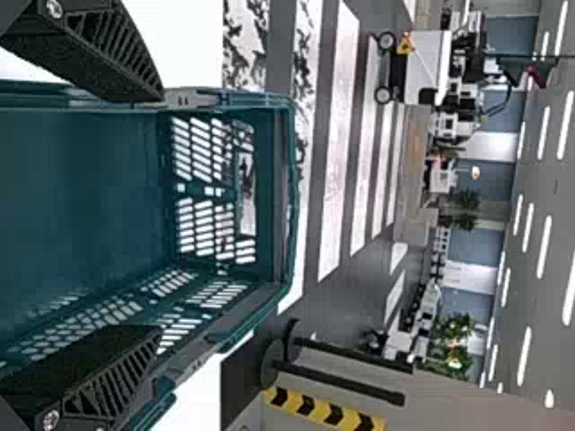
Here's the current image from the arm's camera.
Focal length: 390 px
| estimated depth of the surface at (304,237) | 2.87 m |
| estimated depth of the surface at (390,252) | 6.48 m |
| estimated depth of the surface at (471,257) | 13.87 m |
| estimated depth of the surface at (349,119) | 3.47 m |
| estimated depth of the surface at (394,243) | 6.71 m |
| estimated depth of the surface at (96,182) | 0.37 m |
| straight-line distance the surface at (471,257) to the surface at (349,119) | 12.34 m |
